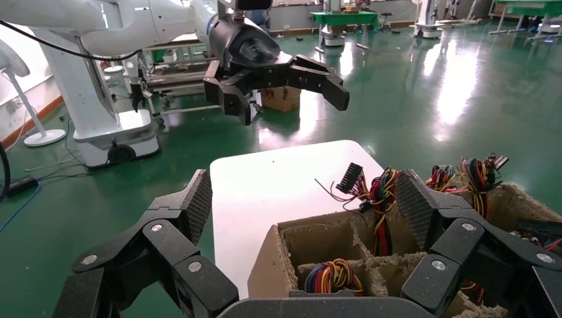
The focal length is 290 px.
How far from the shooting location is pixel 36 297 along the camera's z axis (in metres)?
1.436

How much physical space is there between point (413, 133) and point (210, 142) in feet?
6.447

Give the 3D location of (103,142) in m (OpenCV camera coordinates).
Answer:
(-1.437, -0.156, 2.298)

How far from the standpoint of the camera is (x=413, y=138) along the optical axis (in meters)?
2.727

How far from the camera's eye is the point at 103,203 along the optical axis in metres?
2.052

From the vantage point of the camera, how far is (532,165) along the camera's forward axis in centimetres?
230.2

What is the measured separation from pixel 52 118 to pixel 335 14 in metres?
5.104

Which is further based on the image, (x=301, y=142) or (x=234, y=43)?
(x=301, y=142)

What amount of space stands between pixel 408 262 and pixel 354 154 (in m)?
0.711

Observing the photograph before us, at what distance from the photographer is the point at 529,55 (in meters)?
5.054

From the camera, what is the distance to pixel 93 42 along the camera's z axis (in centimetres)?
53.0

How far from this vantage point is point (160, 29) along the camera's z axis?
20.88 inches

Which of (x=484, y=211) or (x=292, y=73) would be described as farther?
(x=484, y=211)

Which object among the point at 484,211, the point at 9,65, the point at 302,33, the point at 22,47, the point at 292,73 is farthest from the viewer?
the point at 302,33

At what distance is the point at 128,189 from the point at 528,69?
224.76 inches

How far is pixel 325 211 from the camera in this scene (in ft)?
2.687

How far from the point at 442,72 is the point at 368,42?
7.865 feet

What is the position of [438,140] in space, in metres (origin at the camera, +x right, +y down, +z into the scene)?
(1.446, -0.206, 2.681)

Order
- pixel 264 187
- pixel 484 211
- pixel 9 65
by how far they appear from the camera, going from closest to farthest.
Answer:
pixel 484 211 → pixel 264 187 → pixel 9 65

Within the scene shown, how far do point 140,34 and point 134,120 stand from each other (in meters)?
2.147

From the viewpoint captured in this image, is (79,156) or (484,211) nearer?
(484,211)

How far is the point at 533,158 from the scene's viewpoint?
2.386 m

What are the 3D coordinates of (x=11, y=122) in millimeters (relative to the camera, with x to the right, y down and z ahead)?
(-2836, -411, 2990)
